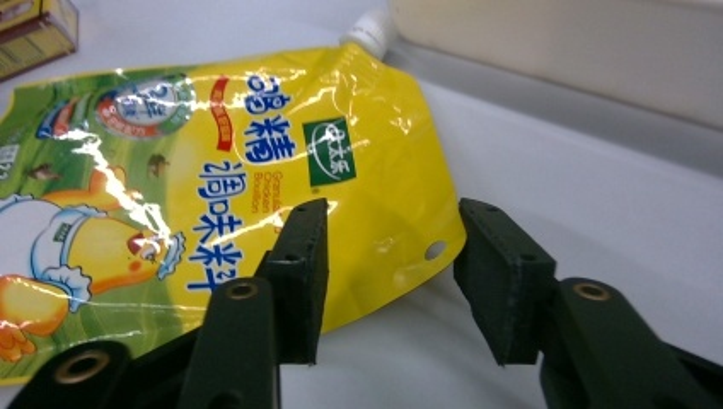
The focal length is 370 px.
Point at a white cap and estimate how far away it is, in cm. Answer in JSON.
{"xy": [372, 31], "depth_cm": 16.8}
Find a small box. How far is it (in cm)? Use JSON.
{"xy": [38, 21], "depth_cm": 23.0}
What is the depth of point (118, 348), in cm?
5.8
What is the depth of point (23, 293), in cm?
13.1
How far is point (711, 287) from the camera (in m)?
0.110
